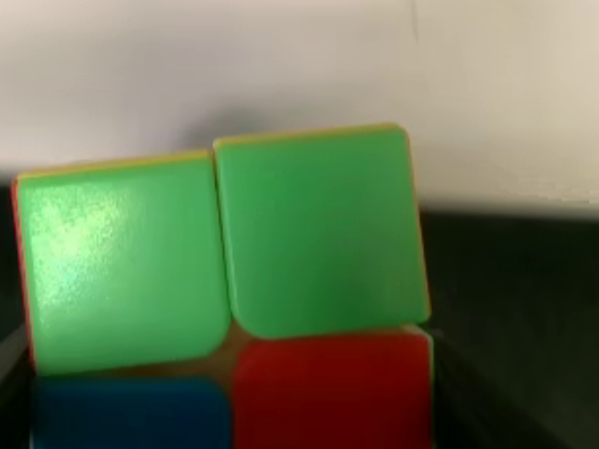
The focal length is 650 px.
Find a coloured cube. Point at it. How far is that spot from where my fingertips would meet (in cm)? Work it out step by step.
Where the fingertips would meet: at (237, 336), depth ≈ 9.9 cm
Coloured cube: at (332, 390), depth ≈ 7.9 cm
Ahead = object depth − fingertip depth = 7.9 − 9.9 = -2.0 cm
Right of the fingertips ≈ 1.2 cm
Down from the fingertips ≈ 0.1 cm
Straight-line distance = √(ahead² + right² + down²) = √((-2.0)² + 1.2² + 0.1²) = 2.3 cm
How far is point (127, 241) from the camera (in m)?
0.085
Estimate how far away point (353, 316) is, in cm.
8.2
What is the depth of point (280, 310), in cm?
8.2
